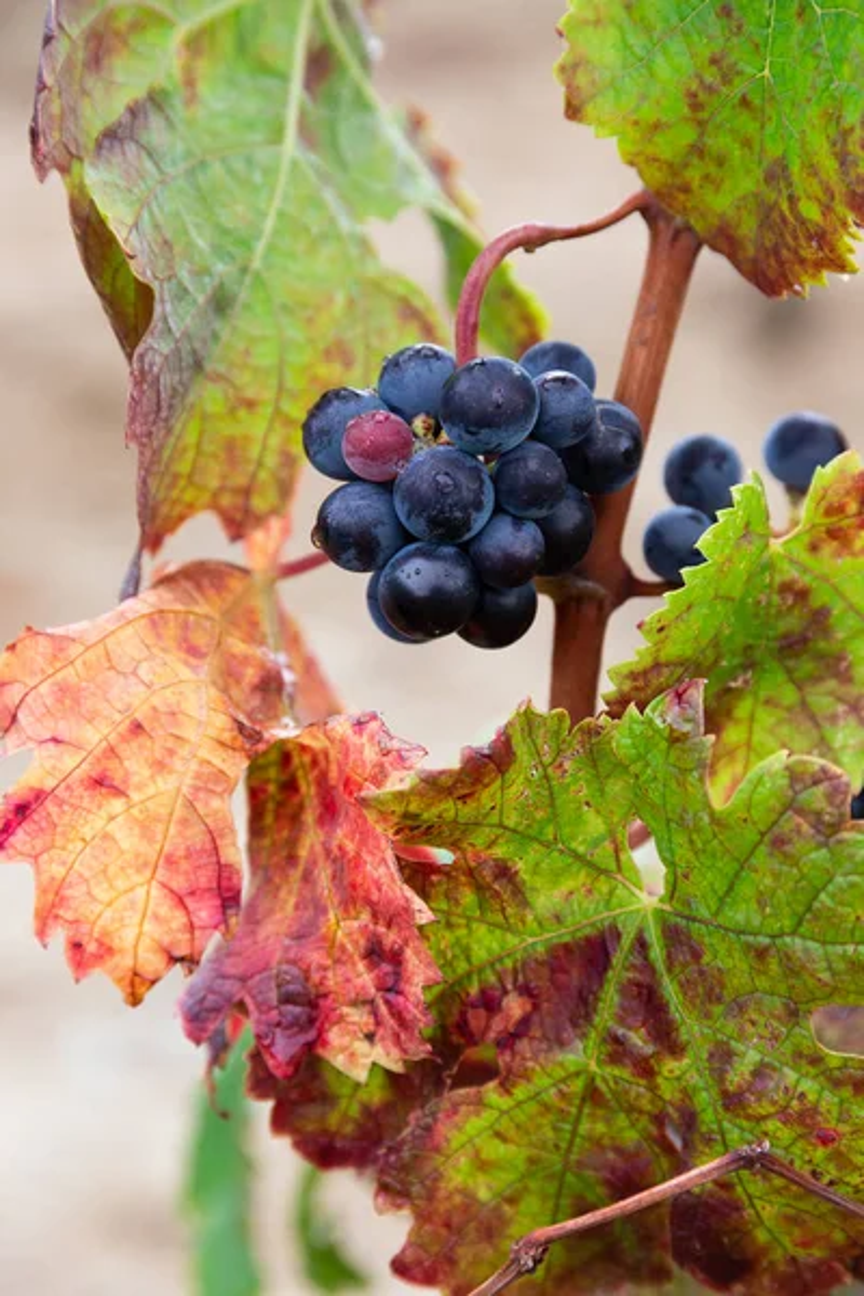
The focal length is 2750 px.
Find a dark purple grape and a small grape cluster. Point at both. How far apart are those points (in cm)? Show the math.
Dark purple grape: at (428, 590), depth ≈ 40.2 cm
Small grape cluster: at (467, 484), depth ≈ 40.0 cm
Offset in the image plane ≈ 1.6 cm
Depth offset = 40.2 − 40.0 = 0.2 cm
Total distance = √(offset in the image plane² + depth offset²) = √(1.6² + 0.2²) = 1.6 cm
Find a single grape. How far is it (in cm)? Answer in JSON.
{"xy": [489, 407], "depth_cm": 39.7}
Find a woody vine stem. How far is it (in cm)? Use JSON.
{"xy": [629, 389], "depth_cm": 45.3}
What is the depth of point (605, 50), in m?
0.424
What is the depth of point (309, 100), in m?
0.530
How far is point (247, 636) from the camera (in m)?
0.482
